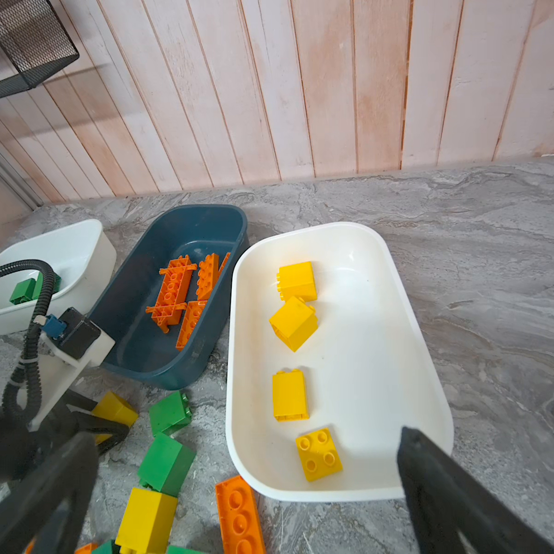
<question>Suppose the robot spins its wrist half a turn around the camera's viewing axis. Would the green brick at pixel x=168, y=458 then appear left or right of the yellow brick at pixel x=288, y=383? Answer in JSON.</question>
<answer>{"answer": "right"}</answer>
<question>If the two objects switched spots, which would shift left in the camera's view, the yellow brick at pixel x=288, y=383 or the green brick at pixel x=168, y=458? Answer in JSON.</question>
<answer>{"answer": "the yellow brick"}</answer>
